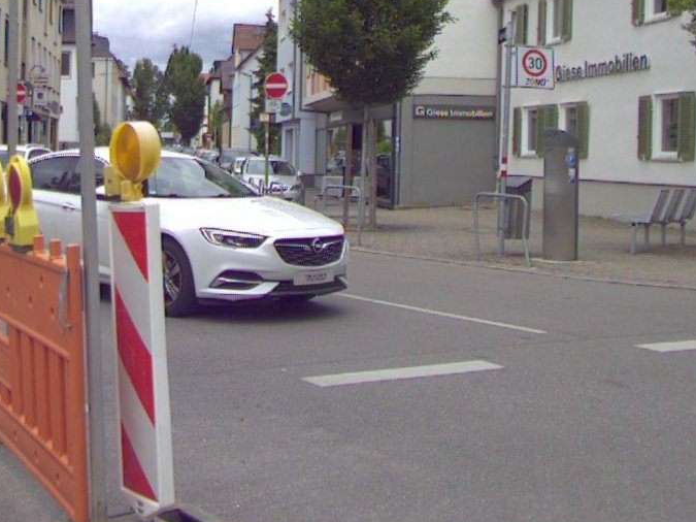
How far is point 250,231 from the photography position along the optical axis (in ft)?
28.2

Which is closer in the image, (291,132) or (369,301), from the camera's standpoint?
(369,301)

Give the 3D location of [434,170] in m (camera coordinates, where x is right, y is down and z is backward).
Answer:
(2.20, -2.34, -28.08)

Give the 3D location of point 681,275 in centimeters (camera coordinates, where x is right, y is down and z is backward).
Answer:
(368, 11, -1275)

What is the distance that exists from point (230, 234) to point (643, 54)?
14.5 m

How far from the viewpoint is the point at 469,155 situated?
28.2m

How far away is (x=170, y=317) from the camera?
27.8ft

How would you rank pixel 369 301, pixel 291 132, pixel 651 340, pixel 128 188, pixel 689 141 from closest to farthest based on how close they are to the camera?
1. pixel 128 188
2. pixel 651 340
3. pixel 369 301
4. pixel 689 141
5. pixel 291 132

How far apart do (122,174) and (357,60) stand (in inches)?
607

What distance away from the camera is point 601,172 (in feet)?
74.5

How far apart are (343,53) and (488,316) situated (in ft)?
34.5

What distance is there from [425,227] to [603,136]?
6018mm

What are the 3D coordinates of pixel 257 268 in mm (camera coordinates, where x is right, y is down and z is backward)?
(-776, 68, -8606)

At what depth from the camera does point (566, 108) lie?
24815mm

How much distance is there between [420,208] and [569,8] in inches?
216

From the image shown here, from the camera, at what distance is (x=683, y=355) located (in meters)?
7.93

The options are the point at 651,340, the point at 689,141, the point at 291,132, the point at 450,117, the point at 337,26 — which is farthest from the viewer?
the point at 291,132

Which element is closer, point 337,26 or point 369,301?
point 369,301

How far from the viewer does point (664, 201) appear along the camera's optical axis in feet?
55.3

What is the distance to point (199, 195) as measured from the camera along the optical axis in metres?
9.23

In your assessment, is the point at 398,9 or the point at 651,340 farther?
the point at 398,9

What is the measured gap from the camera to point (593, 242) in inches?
631

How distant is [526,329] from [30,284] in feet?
18.2
